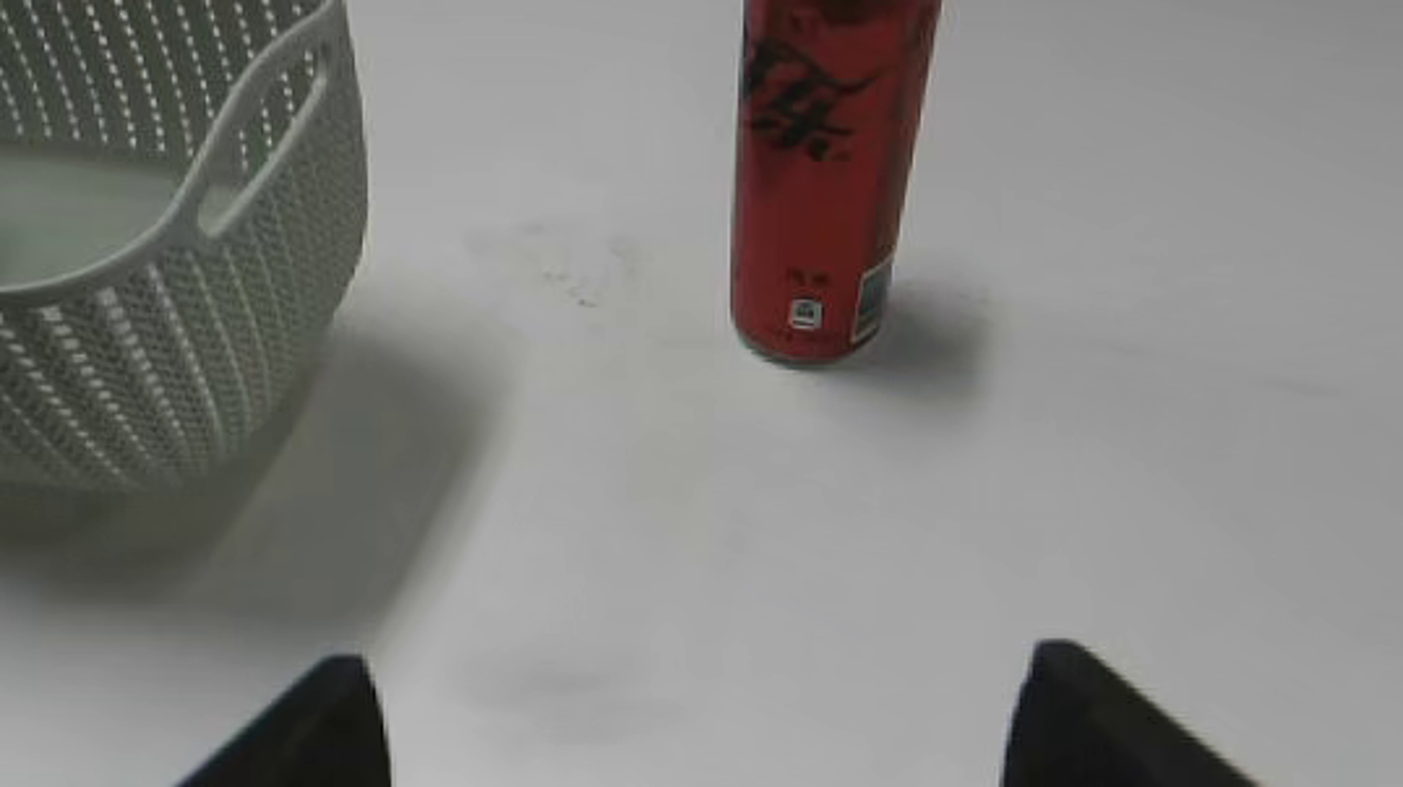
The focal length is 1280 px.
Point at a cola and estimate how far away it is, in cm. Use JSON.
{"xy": [838, 144], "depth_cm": 36.4}
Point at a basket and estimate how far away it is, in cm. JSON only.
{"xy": [139, 303], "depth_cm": 28.5}
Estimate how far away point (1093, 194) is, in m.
0.500
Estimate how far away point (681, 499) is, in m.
0.397
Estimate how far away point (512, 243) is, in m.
0.471
